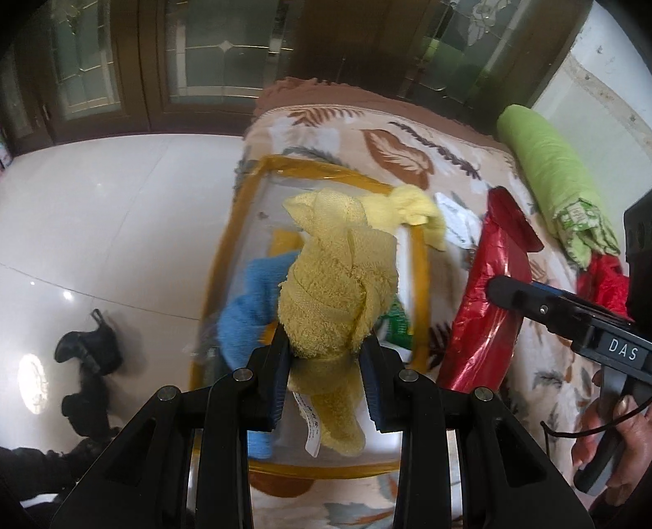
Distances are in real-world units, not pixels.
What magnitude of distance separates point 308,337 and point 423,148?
43.7 centimetres

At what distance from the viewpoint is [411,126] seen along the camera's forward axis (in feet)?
1.467

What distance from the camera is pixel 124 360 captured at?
0.478 meters

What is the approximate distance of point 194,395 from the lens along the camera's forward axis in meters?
0.067

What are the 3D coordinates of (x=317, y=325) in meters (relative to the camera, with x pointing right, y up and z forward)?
(-0.003, -0.024, 0.097)

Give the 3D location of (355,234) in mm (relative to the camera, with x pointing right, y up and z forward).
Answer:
(12, 13, 106)

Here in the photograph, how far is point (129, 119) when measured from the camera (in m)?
0.763

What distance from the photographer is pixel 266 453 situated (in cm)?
14.1

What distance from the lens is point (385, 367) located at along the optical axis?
82 millimetres

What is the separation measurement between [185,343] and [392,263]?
626 millimetres

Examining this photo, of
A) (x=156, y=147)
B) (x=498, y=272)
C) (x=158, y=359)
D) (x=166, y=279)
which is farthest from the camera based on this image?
(x=156, y=147)

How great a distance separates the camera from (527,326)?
12.08 inches

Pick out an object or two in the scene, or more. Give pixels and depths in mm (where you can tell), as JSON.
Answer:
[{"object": "red garment", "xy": [604, 278]}, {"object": "blue towel", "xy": [248, 307], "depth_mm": 154}, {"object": "gold-rimmed clear bag", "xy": [421, 287]}, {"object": "rolled green quilt", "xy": [550, 171]}, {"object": "knotted yellow towel", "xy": [339, 282], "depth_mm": 99}]

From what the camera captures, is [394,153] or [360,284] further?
[394,153]

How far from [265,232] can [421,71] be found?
0.912 metres

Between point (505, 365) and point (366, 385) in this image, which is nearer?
point (366, 385)

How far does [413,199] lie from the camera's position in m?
0.256

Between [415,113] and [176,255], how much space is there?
2.432 ft
